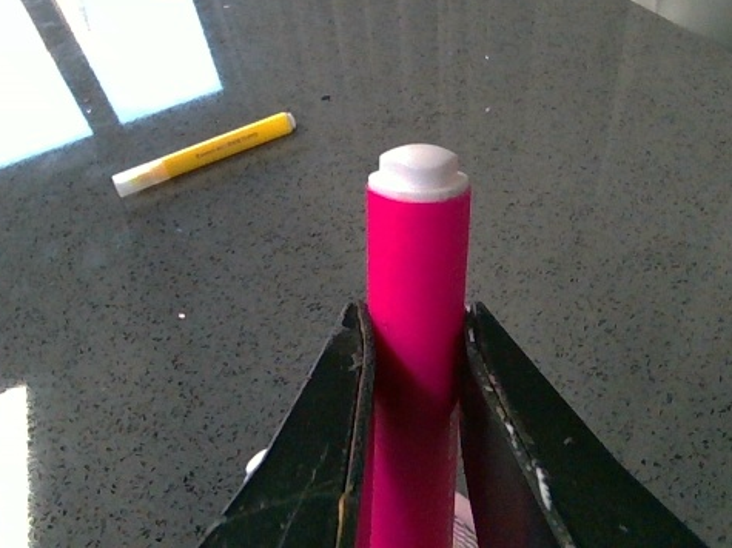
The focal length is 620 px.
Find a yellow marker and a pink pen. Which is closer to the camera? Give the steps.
Yellow marker: pixel (205, 153), depth ≈ 43.4 cm
Pink pen: pixel (416, 273), depth ≈ 8.7 cm
Comparison: 8.7 < 43.4
Closer to the camera: pink pen
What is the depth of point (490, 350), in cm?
8.4
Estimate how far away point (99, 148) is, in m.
0.476
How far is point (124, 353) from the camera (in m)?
0.328
